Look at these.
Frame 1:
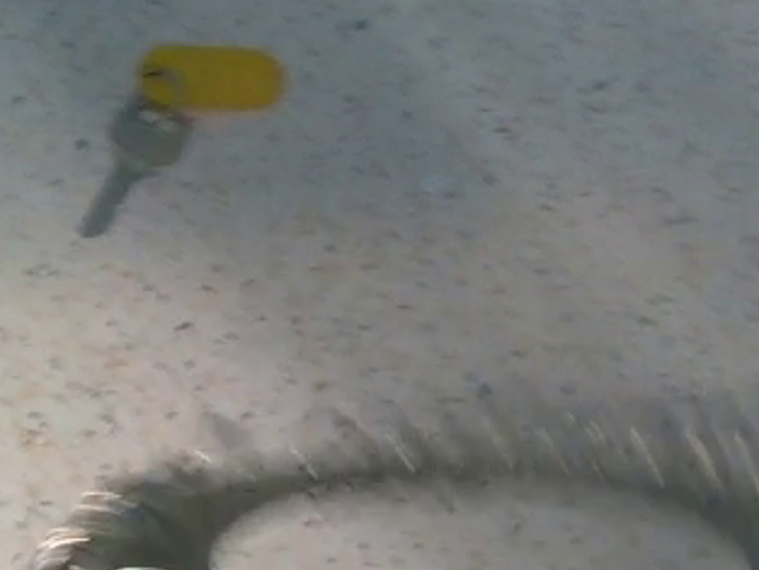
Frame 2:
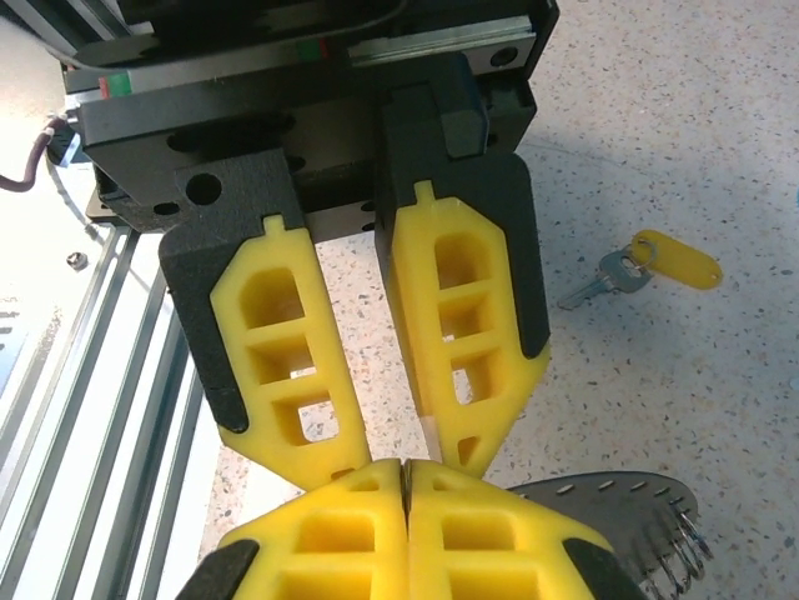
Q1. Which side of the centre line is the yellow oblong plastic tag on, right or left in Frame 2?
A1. right

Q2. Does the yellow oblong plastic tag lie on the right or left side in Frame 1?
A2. left

